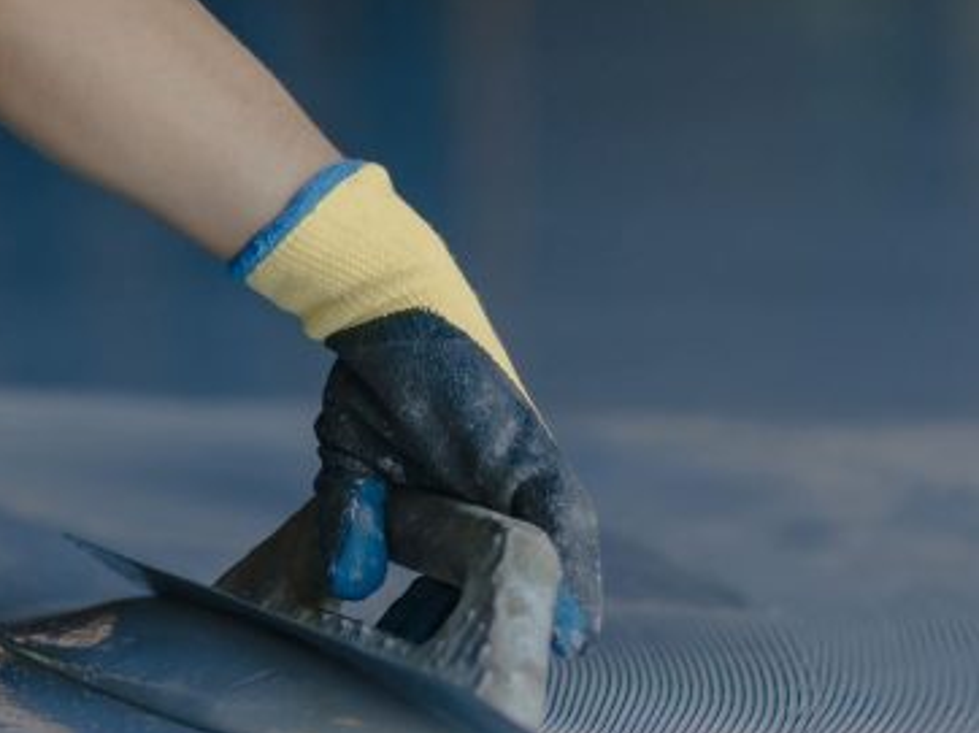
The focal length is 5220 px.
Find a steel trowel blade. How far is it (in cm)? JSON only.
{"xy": [404, 685], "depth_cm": 197.4}
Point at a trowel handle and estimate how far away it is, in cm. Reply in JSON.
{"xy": [452, 558], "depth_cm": 205.5}
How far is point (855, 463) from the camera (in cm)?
245.7
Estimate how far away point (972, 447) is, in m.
2.479
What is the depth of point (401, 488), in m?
2.104
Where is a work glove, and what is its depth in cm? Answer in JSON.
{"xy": [412, 388], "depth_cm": 206.6}
